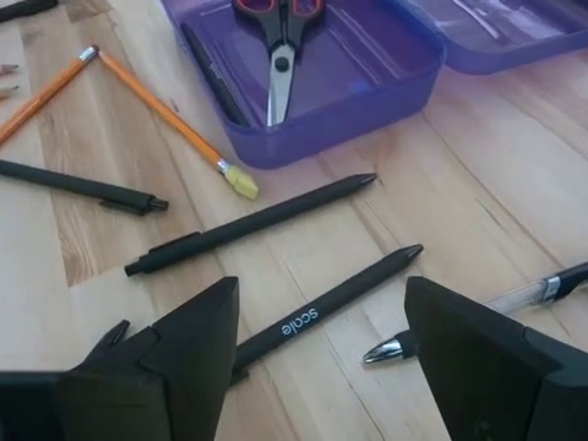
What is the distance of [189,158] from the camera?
25.0cm

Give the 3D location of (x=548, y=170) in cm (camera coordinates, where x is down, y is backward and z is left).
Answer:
(-2.8, -22.6, -14.3)

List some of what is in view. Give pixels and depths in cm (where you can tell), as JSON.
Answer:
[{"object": "clear-barrelled pen", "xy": [560, 281]}, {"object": "tray", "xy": [375, 75]}, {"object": "scissors", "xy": [278, 44], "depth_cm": 29.2}]

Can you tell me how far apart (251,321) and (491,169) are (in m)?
0.16

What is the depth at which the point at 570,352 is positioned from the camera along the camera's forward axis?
0.218ft

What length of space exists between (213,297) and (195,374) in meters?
0.02

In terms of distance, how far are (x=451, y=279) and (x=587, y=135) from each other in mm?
131

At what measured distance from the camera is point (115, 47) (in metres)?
0.32

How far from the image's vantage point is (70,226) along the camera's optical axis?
0.23m

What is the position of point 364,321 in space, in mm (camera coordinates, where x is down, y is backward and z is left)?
(48, -188, -33)

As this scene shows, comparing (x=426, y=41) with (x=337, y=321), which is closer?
(x=337, y=321)

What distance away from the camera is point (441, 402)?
3.46 inches

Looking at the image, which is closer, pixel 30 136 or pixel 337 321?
pixel 337 321

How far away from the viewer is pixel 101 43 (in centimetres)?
32.7

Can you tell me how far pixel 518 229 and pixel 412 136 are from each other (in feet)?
0.27

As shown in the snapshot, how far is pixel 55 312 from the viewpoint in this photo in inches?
7.93

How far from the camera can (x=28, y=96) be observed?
11.70 inches

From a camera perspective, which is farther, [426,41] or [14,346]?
[426,41]
